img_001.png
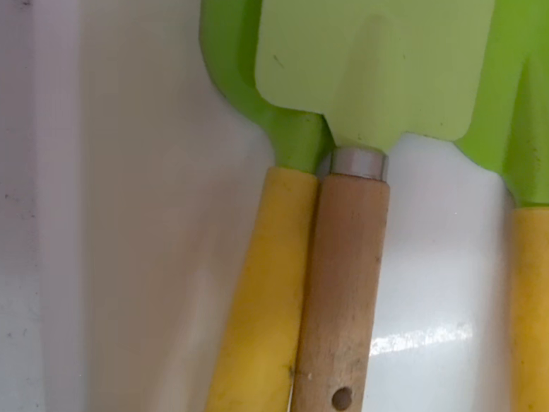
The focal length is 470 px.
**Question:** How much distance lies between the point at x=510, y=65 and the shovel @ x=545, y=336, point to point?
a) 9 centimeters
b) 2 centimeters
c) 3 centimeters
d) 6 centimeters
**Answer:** a

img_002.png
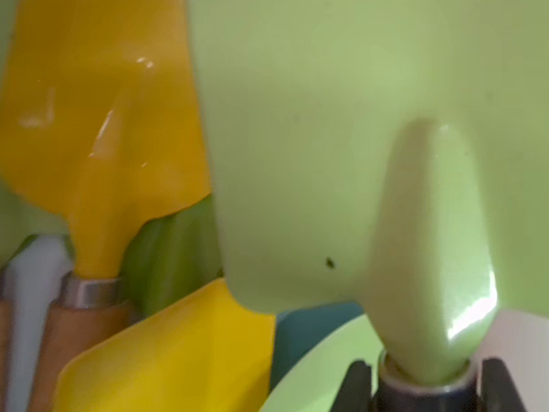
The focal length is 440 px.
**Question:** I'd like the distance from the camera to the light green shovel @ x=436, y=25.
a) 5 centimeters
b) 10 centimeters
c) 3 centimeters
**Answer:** a

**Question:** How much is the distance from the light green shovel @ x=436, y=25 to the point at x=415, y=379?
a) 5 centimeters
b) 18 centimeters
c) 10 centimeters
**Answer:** a

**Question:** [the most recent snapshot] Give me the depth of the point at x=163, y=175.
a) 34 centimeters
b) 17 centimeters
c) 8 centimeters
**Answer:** b

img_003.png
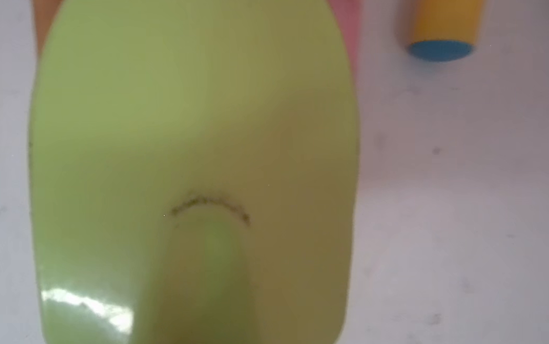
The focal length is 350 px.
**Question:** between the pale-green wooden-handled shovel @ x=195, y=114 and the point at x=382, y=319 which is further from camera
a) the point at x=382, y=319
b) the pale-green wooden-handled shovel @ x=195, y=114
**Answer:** a

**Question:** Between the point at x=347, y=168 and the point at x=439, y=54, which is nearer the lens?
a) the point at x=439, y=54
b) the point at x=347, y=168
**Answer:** b

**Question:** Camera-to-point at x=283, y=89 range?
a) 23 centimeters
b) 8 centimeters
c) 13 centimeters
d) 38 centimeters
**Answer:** b

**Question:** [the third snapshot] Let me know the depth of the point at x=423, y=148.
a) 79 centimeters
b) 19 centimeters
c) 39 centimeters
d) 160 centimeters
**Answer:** b

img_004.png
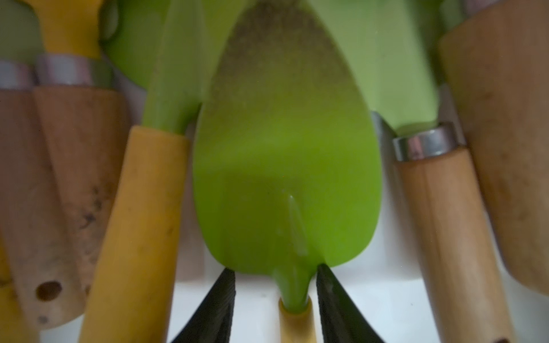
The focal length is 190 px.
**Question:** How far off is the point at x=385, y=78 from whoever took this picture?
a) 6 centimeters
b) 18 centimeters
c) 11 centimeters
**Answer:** a

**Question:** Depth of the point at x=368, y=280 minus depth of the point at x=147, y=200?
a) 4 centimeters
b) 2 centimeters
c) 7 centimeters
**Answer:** a

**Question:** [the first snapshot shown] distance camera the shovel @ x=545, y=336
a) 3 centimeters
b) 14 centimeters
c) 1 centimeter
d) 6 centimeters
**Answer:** b

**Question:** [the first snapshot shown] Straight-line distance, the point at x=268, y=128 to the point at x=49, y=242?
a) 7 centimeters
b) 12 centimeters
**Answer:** a

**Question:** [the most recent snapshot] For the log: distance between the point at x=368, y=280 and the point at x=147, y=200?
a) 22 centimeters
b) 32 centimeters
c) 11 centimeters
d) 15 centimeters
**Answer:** c

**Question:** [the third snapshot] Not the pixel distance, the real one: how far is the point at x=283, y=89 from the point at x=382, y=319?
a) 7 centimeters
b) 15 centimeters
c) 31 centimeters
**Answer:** b

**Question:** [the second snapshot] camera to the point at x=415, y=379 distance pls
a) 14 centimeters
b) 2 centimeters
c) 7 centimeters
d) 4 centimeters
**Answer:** c

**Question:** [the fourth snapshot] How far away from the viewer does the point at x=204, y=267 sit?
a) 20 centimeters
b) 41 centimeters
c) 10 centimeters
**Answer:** c

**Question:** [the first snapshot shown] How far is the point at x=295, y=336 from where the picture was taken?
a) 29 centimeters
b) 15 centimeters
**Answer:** b

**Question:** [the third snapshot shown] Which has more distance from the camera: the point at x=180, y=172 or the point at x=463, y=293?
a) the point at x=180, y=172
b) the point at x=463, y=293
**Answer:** b

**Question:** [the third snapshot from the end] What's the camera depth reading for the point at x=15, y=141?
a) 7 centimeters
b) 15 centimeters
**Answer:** b

